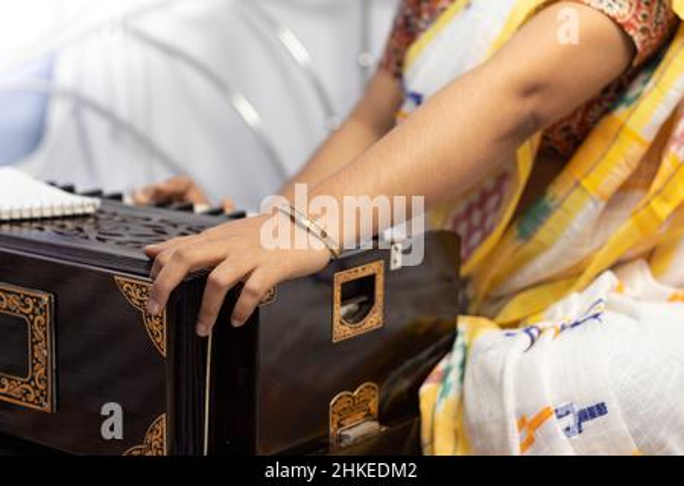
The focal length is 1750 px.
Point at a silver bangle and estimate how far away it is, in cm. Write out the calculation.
Position in the image: (312, 228)
Edges: (281, 205), (341, 254)
Size in the image = √((341 - 281)² + (254 - 205)²) = 77 px
True size ≈ 5.9 cm
Distance = focal length · true size / size in the image = 1750 · 5.9 / 77 = 134.1 cm
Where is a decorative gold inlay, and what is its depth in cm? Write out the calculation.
Position in the image: (373, 315)
Edges: (345, 339), (374, 261)
Size in the image = √((374 - 345)² + (339 - 261)²) = 83 px
True size ≈ 6.6 cm
Distance = focal length · true size / size in the image = 1750 · 6.6 / 83 = 139.2 cm
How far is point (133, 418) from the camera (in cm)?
131.9
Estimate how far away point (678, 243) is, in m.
1.56
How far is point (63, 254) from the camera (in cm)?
134.2
